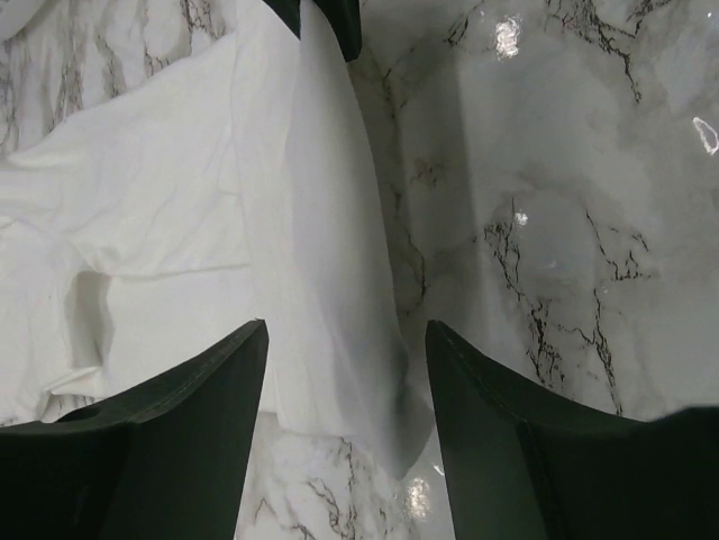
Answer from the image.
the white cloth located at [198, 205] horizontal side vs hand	left
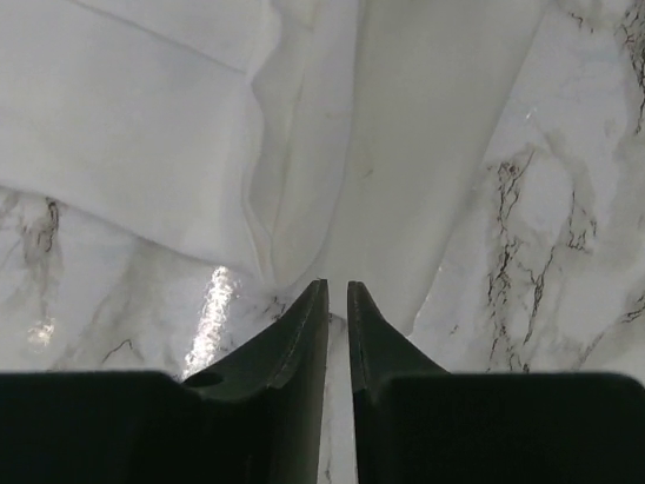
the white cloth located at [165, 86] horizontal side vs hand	left
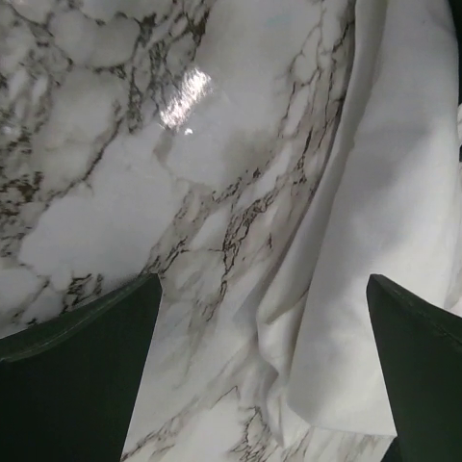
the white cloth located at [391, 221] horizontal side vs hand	right
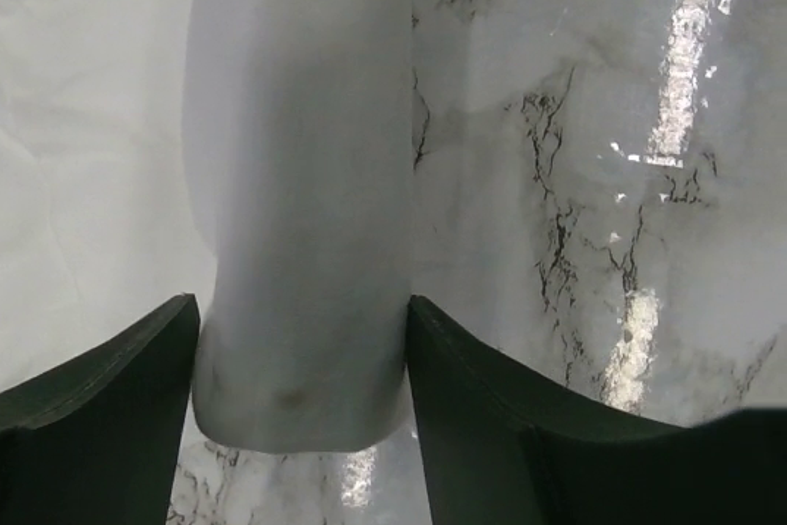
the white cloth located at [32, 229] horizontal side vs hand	left
